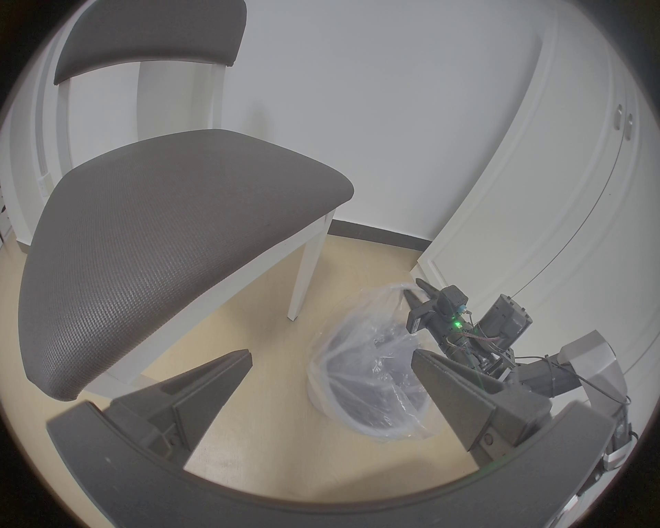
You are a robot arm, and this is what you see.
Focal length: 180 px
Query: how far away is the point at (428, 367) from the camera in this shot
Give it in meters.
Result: Estimated at 0.073 meters.
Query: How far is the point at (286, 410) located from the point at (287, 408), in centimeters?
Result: Roughly 0.8 centimeters.
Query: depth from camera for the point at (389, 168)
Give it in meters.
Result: Somewhere near 0.676 meters.
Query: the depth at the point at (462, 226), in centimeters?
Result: I'd say 59.4 centimeters.
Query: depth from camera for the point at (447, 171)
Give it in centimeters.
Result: It's roughly 68.9 centimeters from the lens.
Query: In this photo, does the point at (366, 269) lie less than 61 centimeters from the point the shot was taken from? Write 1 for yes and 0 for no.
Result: 0
